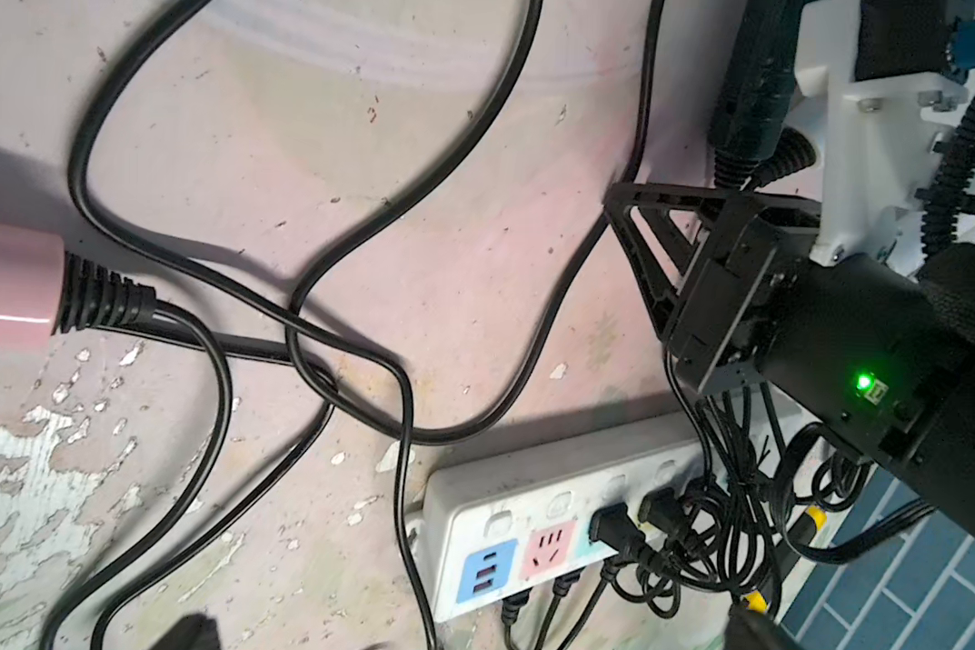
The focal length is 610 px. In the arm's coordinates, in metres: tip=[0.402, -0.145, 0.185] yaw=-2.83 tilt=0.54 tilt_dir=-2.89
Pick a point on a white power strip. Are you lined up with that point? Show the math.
White power strip: pixel (505, 516)
Where the gripper would land: (241, 220)
Error right in the image ~ 0.096 m
Error up in the image ~ -0.166 m
Image right, in the arm's axes = (cos(yaw), sin(yaw)) = (cos(-2.83), sin(-2.83)) = (-0.952, -0.307)
Image up, in the arm's axes = (-sin(yaw), cos(yaw)) = (0.307, -0.952)
Move = error right * image right + error up * image up = 0.096 * (-0.952, -0.307) + (-0.166) * (0.307, -0.952) = (-0.142, 0.129) m
Goal = tip + move = (0.402, -0.145) + (-0.142, 0.129) = (0.260, -0.016) m
Length of the move = sqrt((-0.142)**2 + 0.129**2) = 0.192 m
Lined up (within 0.02 m)? 0.192 >= 0.02, so no
